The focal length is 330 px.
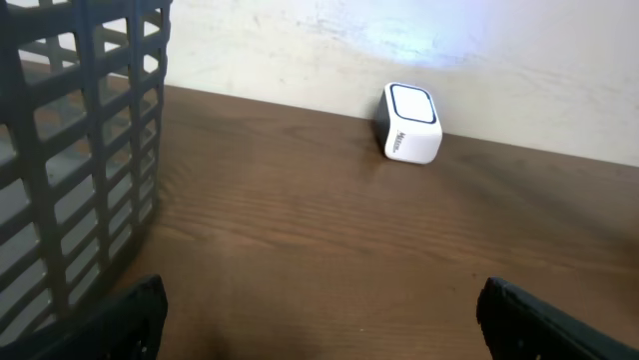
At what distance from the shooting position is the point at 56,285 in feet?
0.527

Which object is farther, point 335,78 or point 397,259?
point 335,78

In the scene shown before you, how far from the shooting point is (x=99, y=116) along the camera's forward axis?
154mm

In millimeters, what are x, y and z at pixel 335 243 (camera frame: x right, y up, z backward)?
(15, -66, -342)

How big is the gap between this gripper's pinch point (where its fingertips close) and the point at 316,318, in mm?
189

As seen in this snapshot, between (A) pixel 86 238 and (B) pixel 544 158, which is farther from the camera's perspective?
(B) pixel 544 158

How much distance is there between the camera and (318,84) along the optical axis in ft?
1.929

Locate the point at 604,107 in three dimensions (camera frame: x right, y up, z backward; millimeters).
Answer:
(584, 151, -663)

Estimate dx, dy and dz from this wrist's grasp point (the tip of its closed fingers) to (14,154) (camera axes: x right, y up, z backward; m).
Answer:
(-0.106, 0.043, -0.017)

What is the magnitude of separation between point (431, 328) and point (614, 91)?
0.682 m

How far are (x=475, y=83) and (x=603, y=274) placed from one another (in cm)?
37.2

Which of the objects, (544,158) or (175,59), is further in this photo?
(544,158)

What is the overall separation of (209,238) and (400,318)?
0.627 ft

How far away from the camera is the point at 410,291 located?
312 mm

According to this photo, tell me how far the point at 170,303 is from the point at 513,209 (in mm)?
465

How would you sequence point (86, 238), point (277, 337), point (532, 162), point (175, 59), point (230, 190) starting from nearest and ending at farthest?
point (86, 238), point (277, 337), point (230, 190), point (175, 59), point (532, 162)

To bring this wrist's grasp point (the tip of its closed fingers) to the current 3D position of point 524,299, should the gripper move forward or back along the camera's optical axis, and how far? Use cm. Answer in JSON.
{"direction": "back", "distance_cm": 1.9}

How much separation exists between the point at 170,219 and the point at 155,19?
191 millimetres

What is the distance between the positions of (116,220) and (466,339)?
29.5cm

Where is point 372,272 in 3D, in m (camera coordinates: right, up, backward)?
(0.050, -0.091, -0.320)

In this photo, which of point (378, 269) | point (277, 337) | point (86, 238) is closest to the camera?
point (86, 238)

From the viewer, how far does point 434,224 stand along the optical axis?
16.02 inches

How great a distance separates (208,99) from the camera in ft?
1.809

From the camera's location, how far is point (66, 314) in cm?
18.1

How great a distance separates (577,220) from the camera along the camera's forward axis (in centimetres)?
49.5

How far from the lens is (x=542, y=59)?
1.947 feet

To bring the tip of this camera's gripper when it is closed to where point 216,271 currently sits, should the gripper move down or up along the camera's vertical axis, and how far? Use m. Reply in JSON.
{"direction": "down", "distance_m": 0.045}
